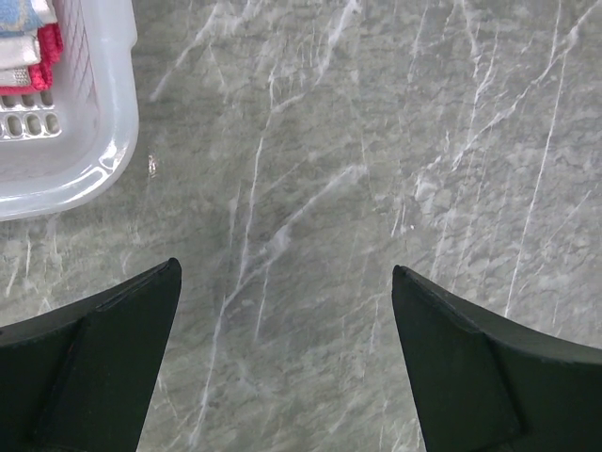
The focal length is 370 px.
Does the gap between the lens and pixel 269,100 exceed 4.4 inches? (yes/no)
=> Yes
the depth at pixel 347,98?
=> Close to 11.6 inches.
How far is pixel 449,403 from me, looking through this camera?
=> About 3.6 inches.
